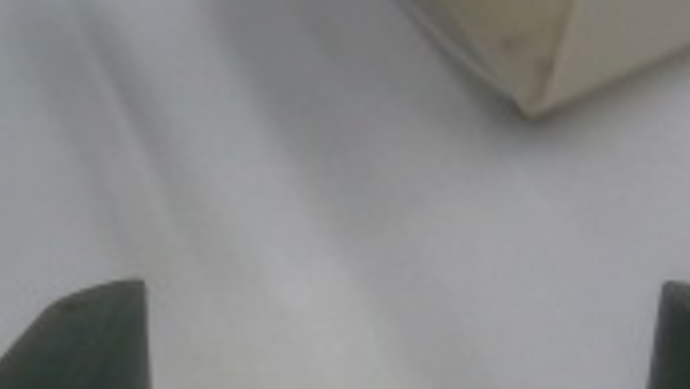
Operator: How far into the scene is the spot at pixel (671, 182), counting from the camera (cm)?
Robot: Roughly 25.1 cm.
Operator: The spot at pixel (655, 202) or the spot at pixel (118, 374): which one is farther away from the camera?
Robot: The spot at pixel (655, 202).
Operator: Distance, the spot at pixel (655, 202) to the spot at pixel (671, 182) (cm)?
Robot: Roughly 0.9 cm.
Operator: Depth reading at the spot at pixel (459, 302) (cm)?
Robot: Roughly 22.9 cm.
